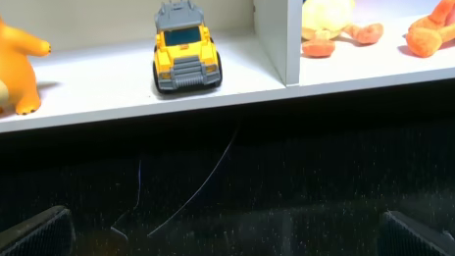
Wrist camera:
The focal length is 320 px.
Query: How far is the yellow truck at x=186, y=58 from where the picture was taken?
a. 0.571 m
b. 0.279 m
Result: b. 0.279 m
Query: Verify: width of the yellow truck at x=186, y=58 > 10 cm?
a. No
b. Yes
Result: a. No
